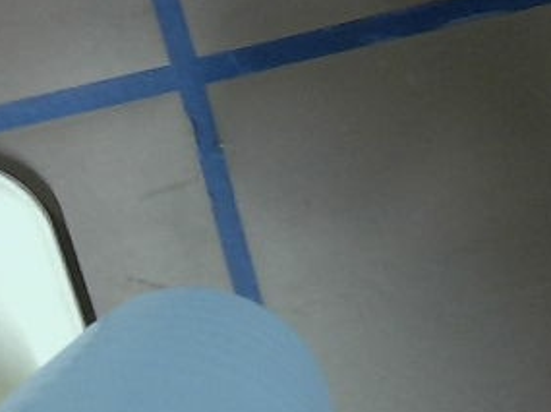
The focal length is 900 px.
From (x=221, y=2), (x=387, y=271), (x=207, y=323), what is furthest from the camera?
(x=387, y=271)

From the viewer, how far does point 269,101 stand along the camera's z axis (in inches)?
13.19

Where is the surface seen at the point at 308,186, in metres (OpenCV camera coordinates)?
(0.013, -0.007, 0.344)

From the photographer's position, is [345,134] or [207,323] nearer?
[207,323]

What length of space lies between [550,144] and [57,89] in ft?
0.61

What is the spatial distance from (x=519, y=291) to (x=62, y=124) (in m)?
0.19

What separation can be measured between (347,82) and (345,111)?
0.01 meters

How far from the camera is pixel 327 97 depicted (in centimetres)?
33.5

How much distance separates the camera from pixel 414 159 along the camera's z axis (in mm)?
341

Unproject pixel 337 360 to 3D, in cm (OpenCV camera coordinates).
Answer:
(2.5, 6.3, 36.3)

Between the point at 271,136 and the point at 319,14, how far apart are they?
0.05 meters

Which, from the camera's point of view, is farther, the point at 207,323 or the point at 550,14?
the point at 550,14

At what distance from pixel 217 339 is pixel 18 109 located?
7.98 inches

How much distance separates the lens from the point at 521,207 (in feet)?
1.13

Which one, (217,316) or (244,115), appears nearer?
(217,316)

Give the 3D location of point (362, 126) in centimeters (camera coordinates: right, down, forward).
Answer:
(3.3, -3.0, 33.8)

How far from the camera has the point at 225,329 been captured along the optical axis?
0.17m

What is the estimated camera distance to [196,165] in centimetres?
34.1

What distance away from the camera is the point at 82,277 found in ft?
1.16

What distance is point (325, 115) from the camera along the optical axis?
336 millimetres

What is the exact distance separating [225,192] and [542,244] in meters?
0.12

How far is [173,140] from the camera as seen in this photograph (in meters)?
0.34

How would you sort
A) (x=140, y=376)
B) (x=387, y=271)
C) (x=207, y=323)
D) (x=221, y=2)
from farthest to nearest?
(x=387, y=271) → (x=221, y=2) → (x=207, y=323) → (x=140, y=376)
